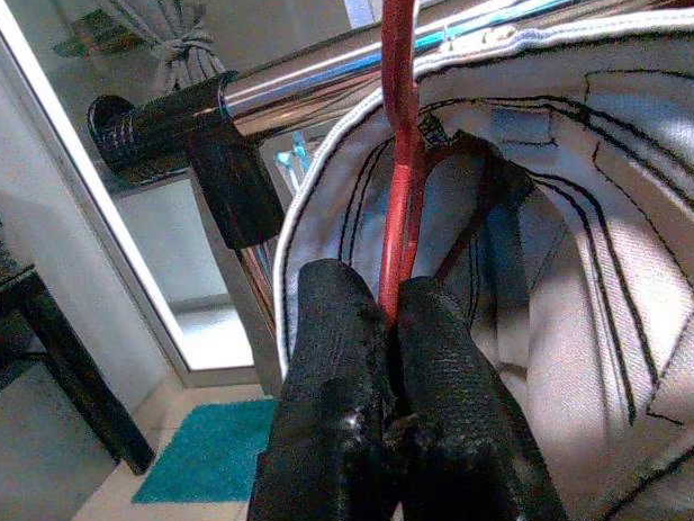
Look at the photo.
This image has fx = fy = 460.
Question: Now determine: the point at (92, 191) or the point at (610, 310), which is farther from the camera? Answer in a sentence.
Answer: The farther one is the point at (92, 191).

Question: Now determine: the point at (360, 321) or the point at (48, 145), which is farther from the camera? Answer in a sentence.
Answer: The farther one is the point at (48, 145).

Question: does the point at (41, 344) sit further than 60 cm away from the lens
Answer: Yes.

Question: What's the depth of the point at (89, 191) in this frame? (Unit: cm) Round it. Tell me briefly.
Answer: Roughly 106 cm from the viewpoint.

Question: What's the length of the vector from the point at (92, 191) to the point at (41, 344)? (Unit: cm) Round it. Answer in a sentence.
Answer: My estimate is 37 cm.

Question: How distant is the point at (48, 145) from the point at (21, 47)? (Unit: cm) Round it. Tell me briefly.
Answer: 21 cm

Question: Find the depth of the point at (21, 47). (Unit: cm) Round it. Answer in a sentence.
Answer: The point at (21, 47) sits about 97 cm away.

Question: how far the point at (610, 310) from the point at (360, 321)
(Unit: cm) Round it. Tell me briefly.
Answer: ~7 cm

